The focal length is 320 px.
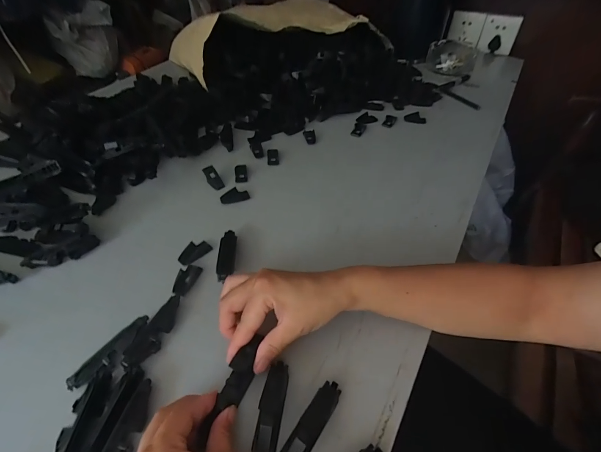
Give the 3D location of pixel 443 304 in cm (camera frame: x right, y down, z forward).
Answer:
(13.3, 7.3, 30.0)

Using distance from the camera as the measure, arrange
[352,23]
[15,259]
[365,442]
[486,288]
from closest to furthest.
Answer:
[365,442]
[486,288]
[15,259]
[352,23]

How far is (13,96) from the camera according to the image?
1437 mm

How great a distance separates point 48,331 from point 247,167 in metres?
0.327

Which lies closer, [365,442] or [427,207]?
[365,442]

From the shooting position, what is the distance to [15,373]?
0.306 metres

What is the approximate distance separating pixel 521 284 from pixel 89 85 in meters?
2.040

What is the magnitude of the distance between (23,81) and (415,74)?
1686 mm

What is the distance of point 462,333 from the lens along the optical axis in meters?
0.317

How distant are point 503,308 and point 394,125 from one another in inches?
16.58

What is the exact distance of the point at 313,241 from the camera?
0.422 m

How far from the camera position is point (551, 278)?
28.8 cm

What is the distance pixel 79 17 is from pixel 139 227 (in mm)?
1701

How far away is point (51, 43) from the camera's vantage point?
59.18 inches

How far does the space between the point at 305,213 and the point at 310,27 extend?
45.7 centimetres

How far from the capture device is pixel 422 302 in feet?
0.987

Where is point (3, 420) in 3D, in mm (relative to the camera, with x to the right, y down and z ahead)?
(-266, 174, 283)

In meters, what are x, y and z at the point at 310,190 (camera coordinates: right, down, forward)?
(0.014, -0.053, 0.476)

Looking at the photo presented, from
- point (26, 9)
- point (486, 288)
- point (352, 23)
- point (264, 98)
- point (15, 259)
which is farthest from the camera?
point (26, 9)

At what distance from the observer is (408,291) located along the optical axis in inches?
11.83

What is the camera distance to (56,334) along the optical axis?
1.089 feet

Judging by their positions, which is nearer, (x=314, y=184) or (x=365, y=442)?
(x=365, y=442)
